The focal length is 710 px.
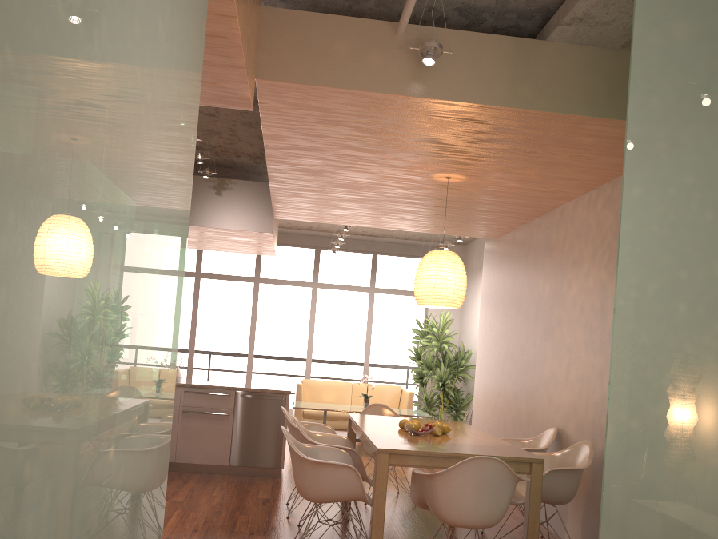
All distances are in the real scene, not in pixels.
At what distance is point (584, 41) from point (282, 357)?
29.8 ft

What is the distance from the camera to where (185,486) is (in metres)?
6.36

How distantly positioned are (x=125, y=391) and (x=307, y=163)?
173 inches

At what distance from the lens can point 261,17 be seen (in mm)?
3918

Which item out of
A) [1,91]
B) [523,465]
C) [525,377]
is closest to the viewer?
[1,91]

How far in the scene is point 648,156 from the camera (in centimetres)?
293

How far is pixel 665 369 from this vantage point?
2.85m

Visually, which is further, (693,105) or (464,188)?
(464,188)

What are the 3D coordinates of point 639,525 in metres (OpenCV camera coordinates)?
(1.13, 1.03, 2.77)

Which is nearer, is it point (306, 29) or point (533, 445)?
point (306, 29)

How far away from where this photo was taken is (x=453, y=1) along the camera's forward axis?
4137 mm

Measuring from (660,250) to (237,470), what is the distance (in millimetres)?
5317

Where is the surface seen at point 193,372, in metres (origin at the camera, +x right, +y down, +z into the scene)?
(-2.86, 1.78, 12.12)

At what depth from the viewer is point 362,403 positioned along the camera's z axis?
36.3 feet

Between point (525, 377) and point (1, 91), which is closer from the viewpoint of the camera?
point (1, 91)

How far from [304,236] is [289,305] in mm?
1240

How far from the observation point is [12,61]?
72cm

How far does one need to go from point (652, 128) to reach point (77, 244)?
2591mm

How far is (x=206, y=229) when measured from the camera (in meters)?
8.15

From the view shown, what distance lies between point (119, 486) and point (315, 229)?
11.1 meters

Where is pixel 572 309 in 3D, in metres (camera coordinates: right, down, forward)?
(1.76, 0.33, 5.80)

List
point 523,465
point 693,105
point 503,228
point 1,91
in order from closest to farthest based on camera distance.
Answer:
1. point 1,91
2. point 693,105
3. point 523,465
4. point 503,228

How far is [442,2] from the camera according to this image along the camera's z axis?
416 cm
